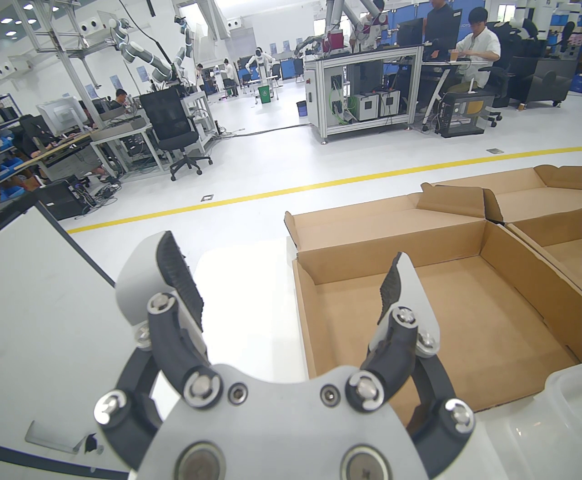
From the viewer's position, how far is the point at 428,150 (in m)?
2.280

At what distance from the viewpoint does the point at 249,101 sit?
5.727m

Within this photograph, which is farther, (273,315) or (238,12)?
(238,12)

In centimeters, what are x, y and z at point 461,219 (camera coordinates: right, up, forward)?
(29.9, 4.0, 35.1)

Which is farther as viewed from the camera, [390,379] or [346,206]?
[346,206]

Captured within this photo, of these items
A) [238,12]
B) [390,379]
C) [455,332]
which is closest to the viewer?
[390,379]

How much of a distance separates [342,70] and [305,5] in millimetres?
3636

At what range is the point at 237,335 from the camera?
333 millimetres

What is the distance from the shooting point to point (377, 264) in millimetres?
361

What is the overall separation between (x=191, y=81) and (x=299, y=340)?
200.68 inches

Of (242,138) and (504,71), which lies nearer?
(504,71)

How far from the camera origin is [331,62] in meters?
2.416

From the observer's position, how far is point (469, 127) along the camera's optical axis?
96.38 inches

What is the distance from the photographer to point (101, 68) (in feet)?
11.916

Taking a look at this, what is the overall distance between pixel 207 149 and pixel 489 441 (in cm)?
410.6

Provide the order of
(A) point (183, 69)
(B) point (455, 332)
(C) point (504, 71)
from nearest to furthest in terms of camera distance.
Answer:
(B) point (455, 332) < (C) point (504, 71) < (A) point (183, 69)

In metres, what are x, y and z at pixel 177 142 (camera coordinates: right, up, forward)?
(-1.385, 1.328, 2.802)

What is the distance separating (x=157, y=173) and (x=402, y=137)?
137.65 inches

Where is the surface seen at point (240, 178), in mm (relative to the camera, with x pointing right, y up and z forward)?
(-496, 768, 2560)

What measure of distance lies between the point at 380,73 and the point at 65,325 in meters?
3.971

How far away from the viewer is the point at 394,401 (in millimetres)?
229

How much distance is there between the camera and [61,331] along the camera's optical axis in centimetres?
39.9

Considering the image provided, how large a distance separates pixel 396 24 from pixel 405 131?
4.918ft
